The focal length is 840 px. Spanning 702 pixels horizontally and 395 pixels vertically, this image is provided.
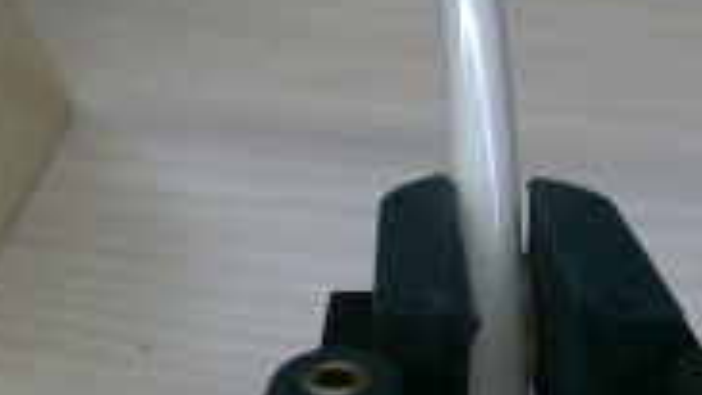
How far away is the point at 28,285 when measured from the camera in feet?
0.952

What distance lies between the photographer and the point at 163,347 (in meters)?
0.271

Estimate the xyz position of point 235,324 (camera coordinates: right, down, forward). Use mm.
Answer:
(-36, 41, 272)

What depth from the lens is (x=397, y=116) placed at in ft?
1.021

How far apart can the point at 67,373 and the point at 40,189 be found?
0.076m

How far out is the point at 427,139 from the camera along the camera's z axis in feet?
0.995

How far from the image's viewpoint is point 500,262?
0.284ft

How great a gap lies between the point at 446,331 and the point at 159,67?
0.955 feet

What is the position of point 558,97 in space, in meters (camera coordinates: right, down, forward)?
(0.078, -0.037, 0.306)

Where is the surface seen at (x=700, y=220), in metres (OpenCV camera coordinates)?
(0.117, 0.008, 0.270)

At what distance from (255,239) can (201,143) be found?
49mm

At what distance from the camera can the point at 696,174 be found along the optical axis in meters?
0.280

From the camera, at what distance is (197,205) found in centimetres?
30.0

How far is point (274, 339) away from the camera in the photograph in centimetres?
26.7

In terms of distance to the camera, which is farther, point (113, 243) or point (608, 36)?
point (608, 36)

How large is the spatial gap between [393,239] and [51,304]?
9.11 inches

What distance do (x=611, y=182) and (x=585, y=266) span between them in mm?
219

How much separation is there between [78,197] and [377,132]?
0.110m

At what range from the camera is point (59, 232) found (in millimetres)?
301
